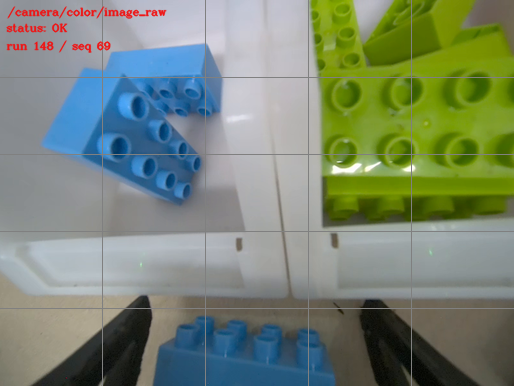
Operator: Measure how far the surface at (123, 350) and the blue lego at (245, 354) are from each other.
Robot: 44 millimeters
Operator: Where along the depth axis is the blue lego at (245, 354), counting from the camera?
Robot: 79 millimeters
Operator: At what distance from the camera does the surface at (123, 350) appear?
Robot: 78 millimeters
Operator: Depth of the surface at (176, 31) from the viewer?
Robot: 151 millimeters
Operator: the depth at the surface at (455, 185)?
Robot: 71 millimeters
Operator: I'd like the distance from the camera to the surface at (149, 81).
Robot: 124 millimeters
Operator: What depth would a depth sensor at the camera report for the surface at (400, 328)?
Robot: 76 millimeters
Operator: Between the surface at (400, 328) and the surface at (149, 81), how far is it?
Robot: 160 millimeters
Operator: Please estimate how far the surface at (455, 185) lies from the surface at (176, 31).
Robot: 179 millimeters
